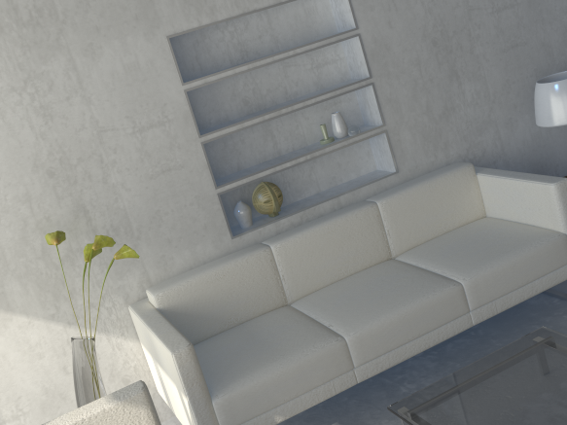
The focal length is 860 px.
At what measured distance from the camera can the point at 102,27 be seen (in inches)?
148

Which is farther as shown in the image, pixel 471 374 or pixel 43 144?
pixel 43 144

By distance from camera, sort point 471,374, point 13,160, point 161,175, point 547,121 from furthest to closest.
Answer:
point 547,121 > point 161,175 > point 13,160 > point 471,374

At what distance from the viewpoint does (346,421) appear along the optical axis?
355 cm

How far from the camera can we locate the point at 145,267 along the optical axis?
3.96 meters

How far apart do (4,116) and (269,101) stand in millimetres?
1281

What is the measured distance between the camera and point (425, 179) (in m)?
4.20

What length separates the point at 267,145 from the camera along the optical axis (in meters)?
4.33

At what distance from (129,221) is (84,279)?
0.45 m

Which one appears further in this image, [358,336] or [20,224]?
[20,224]

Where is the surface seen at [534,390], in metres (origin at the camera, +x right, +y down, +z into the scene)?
(0.86, 0.61, 2.95)

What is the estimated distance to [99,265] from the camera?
3.89 m

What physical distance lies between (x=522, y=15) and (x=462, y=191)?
1.08 meters

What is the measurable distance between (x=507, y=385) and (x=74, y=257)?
1.92 metres

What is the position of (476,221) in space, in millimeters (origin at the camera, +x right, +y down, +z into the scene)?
(962, 44, 4272)

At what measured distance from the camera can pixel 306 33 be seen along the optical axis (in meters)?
4.33

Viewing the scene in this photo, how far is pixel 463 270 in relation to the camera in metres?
3.68

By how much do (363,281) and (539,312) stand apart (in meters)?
0.83

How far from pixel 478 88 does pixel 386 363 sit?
1709mm

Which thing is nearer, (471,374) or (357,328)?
(471,374)

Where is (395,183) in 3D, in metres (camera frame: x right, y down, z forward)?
(0.57, -0.15, 4.38)

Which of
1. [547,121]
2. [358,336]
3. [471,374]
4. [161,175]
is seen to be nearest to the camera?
[471,374]

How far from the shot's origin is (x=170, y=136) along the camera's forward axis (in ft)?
12.9
